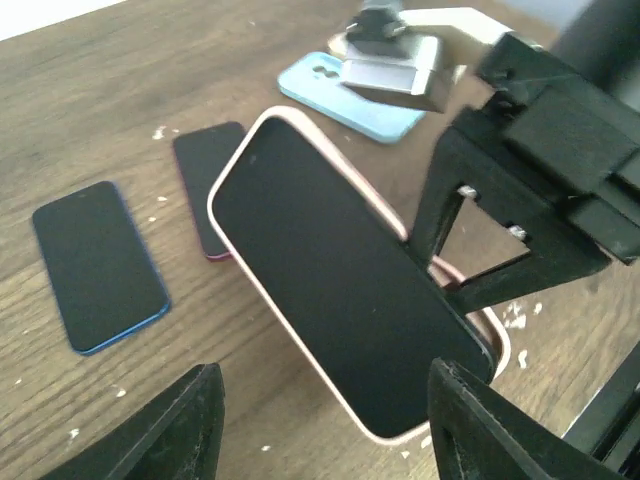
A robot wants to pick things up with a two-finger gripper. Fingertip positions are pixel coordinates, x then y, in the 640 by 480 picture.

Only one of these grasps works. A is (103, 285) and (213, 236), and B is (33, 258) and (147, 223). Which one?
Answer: B

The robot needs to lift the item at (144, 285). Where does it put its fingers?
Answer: [[40, 288], [153, 235]]

